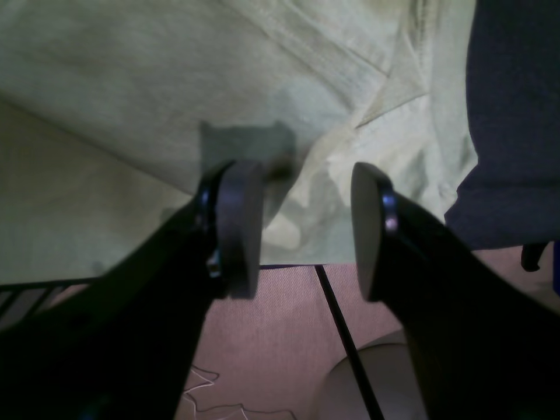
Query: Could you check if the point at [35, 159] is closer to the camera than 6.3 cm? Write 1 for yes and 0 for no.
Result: 0
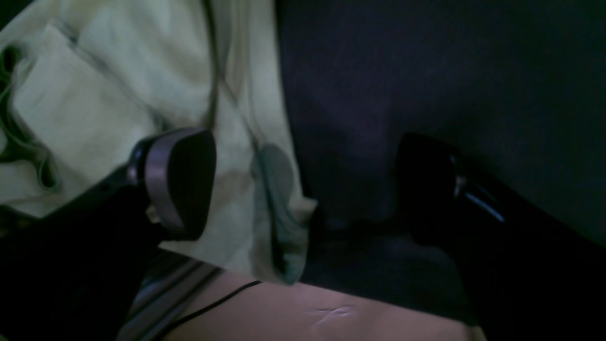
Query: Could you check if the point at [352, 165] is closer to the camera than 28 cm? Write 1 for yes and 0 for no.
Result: 1
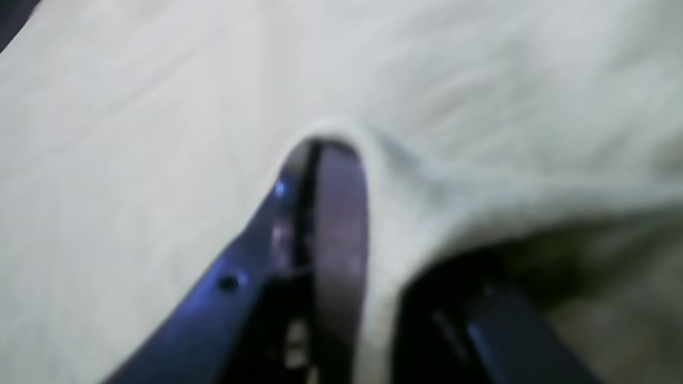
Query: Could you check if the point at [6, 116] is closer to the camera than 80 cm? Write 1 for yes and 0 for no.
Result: 1
